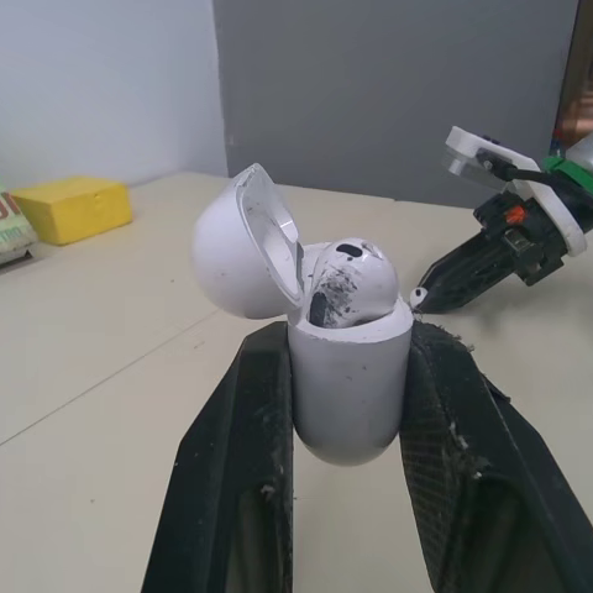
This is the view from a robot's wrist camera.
After rotating the image 180 degrees, does the lid appear to the left of the earbud at pixel <353, 283>?
[1] yes
[2] no
2
If the box drawn around the earbud at pixel <353, 283> is expanded until it covers the lid too, which vertical edge of the box stays where it was, the right or left one?
[1] left
[2] right
2
